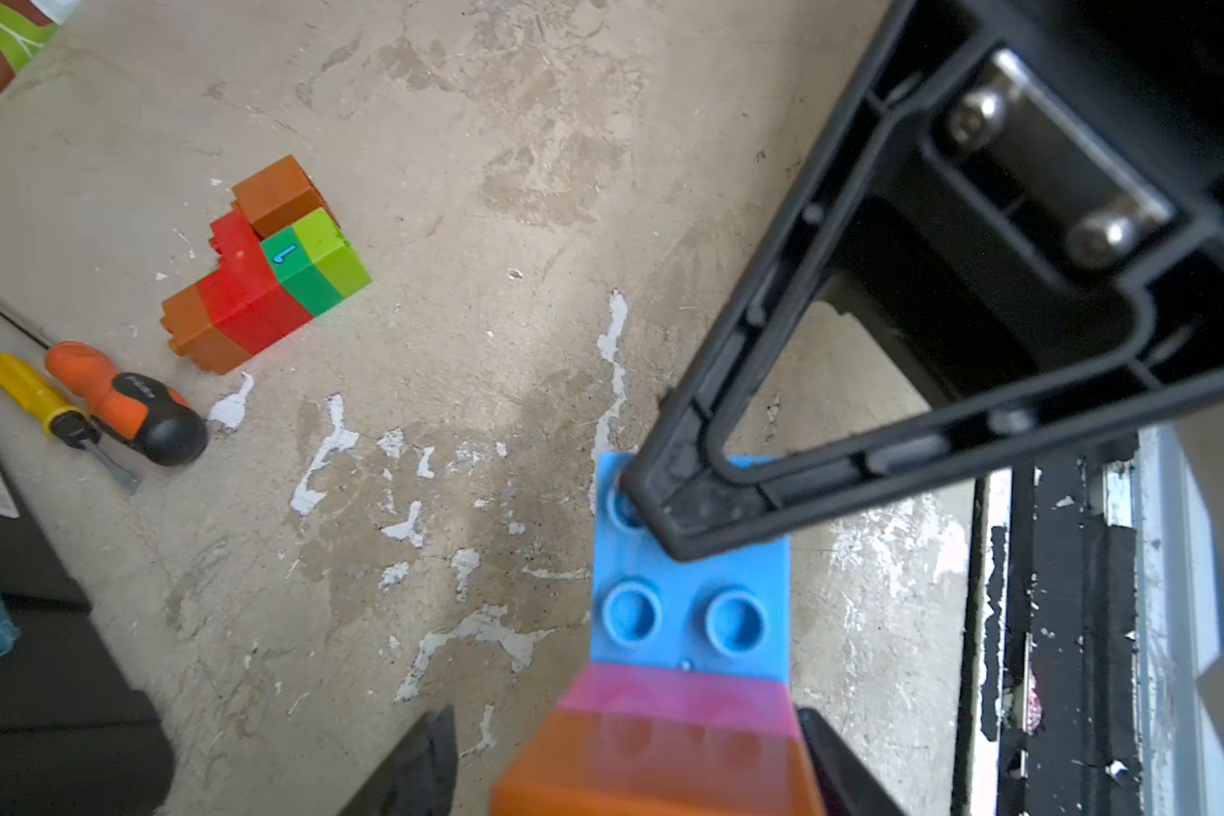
The distance separating the pink brick at column 758, row 707 and the screwdriver at column 13, row 373 is roughly 42.6 centimetres.
The nearer to the camera, of the screwdriver at column 13, row 373 and the pink brick at column 758, row 707, is the pink brick.
Measured across, the orange end brick at column 276, row 196 comes to 4.0 centimetres.
